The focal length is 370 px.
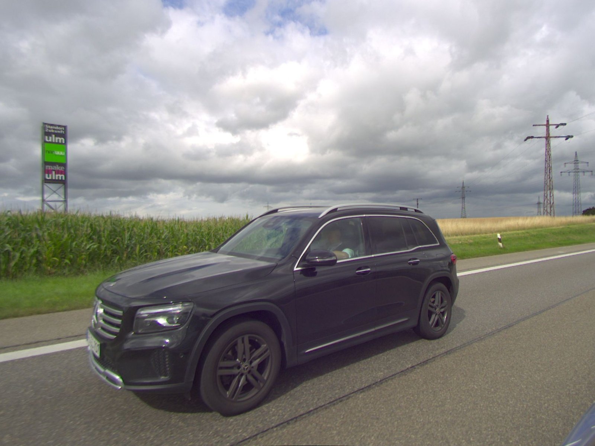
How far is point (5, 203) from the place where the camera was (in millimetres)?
10804

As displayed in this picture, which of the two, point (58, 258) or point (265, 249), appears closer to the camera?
point (265, 249)

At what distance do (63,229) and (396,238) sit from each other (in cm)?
1059

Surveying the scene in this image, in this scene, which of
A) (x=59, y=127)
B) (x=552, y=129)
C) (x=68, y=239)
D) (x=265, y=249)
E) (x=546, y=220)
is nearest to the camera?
(x=265, y=249)

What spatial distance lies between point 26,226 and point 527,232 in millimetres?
31377

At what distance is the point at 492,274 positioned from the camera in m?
9.99

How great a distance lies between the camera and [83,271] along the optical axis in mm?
10704

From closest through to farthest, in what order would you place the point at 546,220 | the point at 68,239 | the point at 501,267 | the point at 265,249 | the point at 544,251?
1. the point at 265,249
2. the point at 68,239
3. the point at 501,267
4. the point at 544,251
5. the point at 546,220

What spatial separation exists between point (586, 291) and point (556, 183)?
53.1 metres

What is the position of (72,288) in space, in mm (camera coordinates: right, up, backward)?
(-4923, -1376, -8307)

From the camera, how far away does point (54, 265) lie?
34.1 ft

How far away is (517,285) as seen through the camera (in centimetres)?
828

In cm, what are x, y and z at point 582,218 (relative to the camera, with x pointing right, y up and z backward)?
(3840, 53, -4832)

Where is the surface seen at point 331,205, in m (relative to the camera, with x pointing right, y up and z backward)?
(0.50, 0.25, -5.40)

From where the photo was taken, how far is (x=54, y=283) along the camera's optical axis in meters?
8.83

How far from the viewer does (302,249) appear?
17.5 ft

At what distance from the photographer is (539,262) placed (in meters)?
12.8

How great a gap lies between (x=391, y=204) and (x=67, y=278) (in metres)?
8.87

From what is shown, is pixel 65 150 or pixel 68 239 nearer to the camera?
pixel 68 239

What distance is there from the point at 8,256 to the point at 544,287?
13.1 meters

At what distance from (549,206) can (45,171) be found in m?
88.2

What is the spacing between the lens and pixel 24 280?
31.3 feet

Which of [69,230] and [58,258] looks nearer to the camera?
[58,258]
